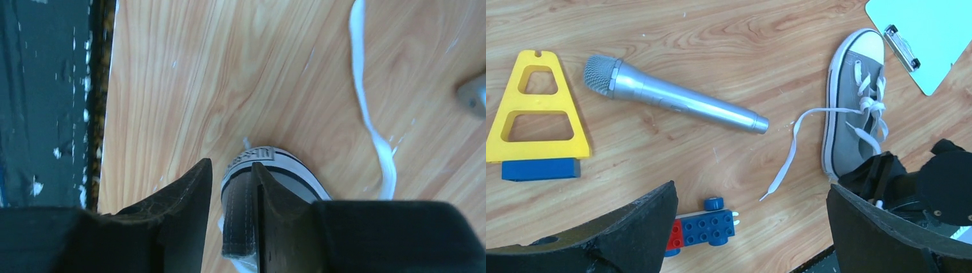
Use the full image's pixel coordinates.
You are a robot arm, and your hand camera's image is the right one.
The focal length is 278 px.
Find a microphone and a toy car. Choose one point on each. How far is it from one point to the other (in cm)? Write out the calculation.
Microphone: at (669, 96), depth ≈ 34.0 cm
Toy car: at (702, 229), depth ≈ 33.5 cm
Offset across the image ≈ 16.7 cm
Depth offset = 34.0 − 33.5 = 0.5 cm
Total distance = √(offset across the image² + depth offset²) = √(16.7² + 0.5²) = 16.7 cm
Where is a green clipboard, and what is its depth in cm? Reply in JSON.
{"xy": [935, 32], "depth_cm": 55.5}
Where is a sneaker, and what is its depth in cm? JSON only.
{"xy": [852, 115], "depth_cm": 44.4}
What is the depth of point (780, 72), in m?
0.43
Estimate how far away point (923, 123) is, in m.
0.54
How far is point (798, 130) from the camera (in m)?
0.44
